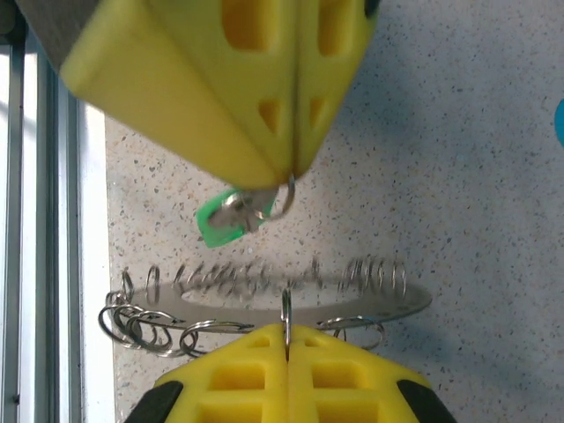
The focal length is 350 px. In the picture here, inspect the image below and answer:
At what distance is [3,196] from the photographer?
0.23 metres

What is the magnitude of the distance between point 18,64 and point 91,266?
162mm

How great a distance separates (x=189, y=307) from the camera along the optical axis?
0.773ft

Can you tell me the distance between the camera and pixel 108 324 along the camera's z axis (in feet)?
0.75

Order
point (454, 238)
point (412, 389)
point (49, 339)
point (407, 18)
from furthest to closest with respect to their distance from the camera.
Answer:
point (407, 18), point (454, 238), point (49, 339), point (412, 389)

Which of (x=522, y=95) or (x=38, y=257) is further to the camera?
(x=522, y=95)

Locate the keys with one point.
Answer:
(233,214)

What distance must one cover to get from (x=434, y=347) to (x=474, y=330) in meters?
0.04

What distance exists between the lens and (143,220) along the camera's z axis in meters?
0.24

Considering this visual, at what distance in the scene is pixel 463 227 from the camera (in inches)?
10.92

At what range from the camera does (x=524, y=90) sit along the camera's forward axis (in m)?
0.31

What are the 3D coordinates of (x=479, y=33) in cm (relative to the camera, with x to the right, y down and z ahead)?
(18.4, -17.1, 32.0)

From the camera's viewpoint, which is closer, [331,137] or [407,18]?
[331,137]

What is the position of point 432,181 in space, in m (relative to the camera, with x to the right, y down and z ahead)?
(0.122, -0.027, 0.282)

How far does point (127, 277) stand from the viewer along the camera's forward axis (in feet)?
0.77

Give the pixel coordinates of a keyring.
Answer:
(286, 310)

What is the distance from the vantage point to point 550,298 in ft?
0.91

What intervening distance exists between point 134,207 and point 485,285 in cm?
27.3

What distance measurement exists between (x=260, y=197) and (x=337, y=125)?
0.730 feet
